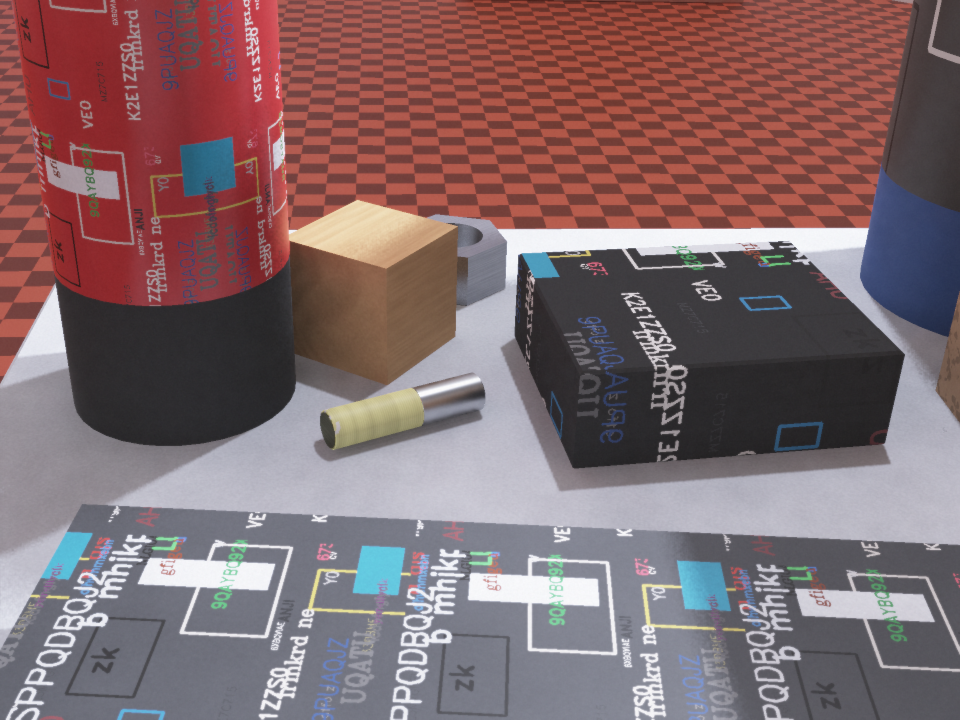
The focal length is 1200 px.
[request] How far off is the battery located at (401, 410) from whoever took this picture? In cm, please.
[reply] 31.1
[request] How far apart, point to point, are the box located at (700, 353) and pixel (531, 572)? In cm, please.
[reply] 9.3
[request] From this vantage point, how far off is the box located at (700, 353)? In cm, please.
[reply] 30.0
